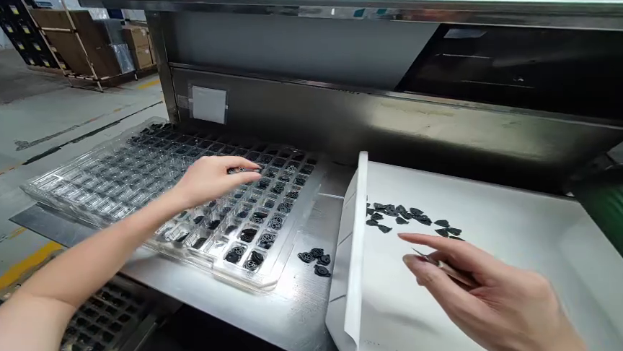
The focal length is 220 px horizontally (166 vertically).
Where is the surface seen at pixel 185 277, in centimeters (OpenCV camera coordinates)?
(-18.5, 21.0, 28.7)

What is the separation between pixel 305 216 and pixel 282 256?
124 millimetres

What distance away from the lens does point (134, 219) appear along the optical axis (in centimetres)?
22.6

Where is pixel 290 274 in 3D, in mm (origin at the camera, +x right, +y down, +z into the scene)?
(-28, 211, 354)

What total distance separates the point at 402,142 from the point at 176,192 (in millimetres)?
487

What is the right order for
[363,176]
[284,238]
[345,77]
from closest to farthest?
[284,238] < [363,176] < [345,77]

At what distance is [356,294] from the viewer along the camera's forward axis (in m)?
0.254

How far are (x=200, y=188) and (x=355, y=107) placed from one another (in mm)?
447

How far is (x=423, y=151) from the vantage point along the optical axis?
1.953 ft

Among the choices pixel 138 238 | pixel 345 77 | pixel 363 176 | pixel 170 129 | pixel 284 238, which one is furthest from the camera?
pixel 170 129

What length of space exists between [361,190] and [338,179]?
0.532 ft

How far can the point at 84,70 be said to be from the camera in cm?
192.2

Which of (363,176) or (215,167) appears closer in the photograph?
(215,167)

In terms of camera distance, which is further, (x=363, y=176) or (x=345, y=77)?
(x=345, y=77)

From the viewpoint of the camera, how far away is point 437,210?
0.568 m

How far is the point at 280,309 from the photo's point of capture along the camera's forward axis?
12.06 inches

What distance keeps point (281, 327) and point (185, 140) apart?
0.565 metres

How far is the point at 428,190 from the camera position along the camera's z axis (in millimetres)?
592

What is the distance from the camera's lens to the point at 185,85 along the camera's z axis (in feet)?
1.742

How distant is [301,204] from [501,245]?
1.175 feet

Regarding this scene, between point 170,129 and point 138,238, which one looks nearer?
point 138,238

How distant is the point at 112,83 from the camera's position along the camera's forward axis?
7.571 ft

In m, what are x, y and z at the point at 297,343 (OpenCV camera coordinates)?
(-0.010, 0.293, 0.274)
